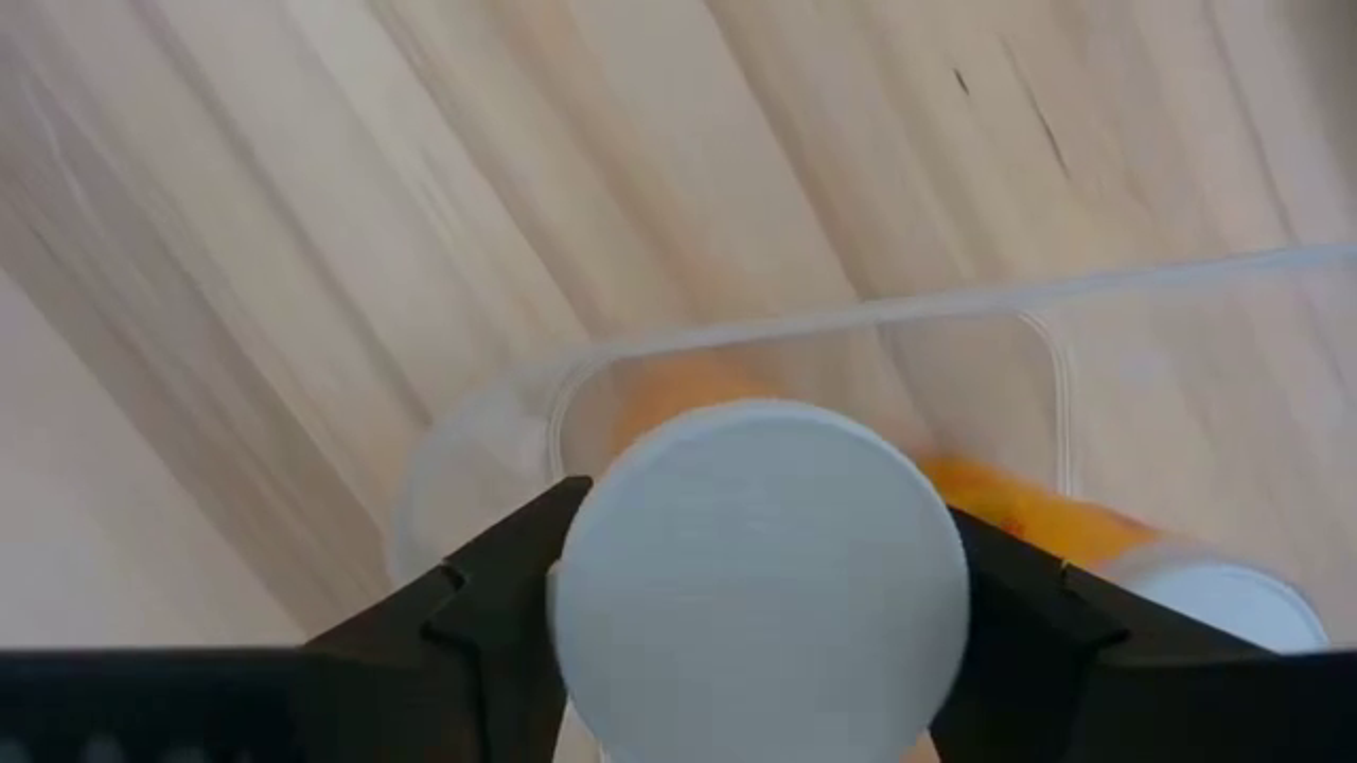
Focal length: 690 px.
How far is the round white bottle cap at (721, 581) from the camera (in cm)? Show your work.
True span ≈ 4.5 cm
Endpoints: (552, 581), (970, 581)
Span in pixels = 970 - 552 = 418 px
Distance from the camera = focal length * true span / span in pixels = 690 * 4.5 / 418 = 7.4 cm
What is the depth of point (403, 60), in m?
0.14
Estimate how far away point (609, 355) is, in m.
0.15
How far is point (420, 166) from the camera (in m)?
0.14
